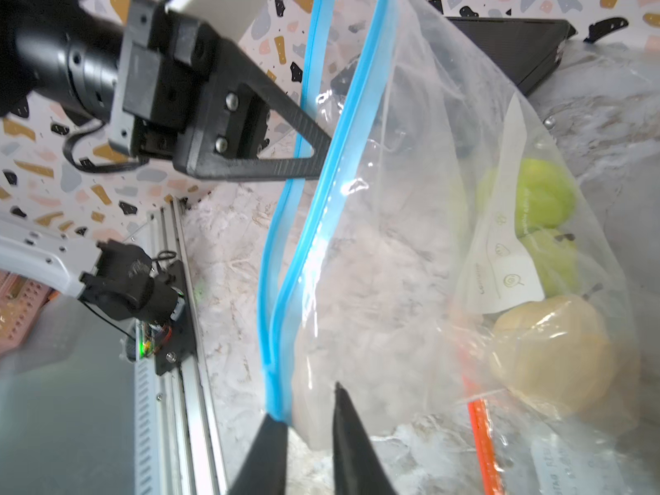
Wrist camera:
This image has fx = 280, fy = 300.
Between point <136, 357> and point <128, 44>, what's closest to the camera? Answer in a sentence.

Looking at point <136, 357> and point <128, 44>, what sits nearer the lens is point <128, 44>.

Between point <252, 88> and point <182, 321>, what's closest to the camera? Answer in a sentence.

Looking at point <252, 88> and point <182, 321>, what sits nearer the lens is point <252, 88>.

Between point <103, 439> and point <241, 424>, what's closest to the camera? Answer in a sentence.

Looking at point <103, 439> and point <241, 424>, what sits nearer the lens is point <241, 424>.

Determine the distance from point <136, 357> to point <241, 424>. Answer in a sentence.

The real-world distance between point <136, 357> and point <241, 424> is approximately 24 cm.

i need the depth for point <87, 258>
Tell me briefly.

The depth at point <87, 258> is 33 cm.

